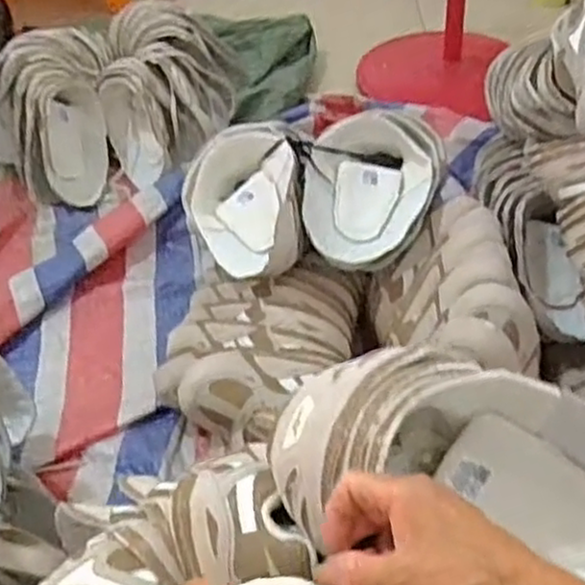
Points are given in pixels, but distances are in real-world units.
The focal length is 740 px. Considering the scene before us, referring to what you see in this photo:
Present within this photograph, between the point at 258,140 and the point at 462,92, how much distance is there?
604mm

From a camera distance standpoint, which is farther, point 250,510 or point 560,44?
point 560,44

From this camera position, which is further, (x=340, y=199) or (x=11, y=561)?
(x=340, y=199)

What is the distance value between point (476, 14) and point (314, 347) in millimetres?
1400

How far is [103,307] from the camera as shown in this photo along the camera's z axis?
1112mm

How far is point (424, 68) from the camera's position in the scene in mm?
1506

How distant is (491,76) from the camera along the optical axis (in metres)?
1.076

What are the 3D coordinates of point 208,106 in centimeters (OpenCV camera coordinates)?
(-15.0, -33.5, 136.0)

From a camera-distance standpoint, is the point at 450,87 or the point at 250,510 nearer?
the point at 250,510

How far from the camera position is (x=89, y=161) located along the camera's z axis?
130.5 centimetres

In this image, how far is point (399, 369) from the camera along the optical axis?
0.464m

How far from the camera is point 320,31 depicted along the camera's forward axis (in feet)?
5.806

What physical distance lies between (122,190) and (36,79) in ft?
0.745

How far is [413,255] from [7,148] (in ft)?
2.451

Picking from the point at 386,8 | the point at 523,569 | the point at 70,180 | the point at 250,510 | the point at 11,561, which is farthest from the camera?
the point at 386,8

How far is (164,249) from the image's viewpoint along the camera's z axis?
1208 millimetres

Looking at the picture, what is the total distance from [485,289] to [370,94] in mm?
792

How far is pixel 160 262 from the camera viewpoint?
3.870 ft

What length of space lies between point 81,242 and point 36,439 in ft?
1.133

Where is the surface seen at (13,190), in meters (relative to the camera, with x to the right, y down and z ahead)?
(-0.479, -0.174, 1.309)

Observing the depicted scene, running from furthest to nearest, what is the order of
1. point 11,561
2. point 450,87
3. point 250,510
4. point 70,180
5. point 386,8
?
point 386,8
point 450,87
point 70,180
point 11,561
point 250,510

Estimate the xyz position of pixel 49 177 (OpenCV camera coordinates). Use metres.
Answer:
(-0.404, -0.191, 1.263)

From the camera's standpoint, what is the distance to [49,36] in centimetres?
138.2
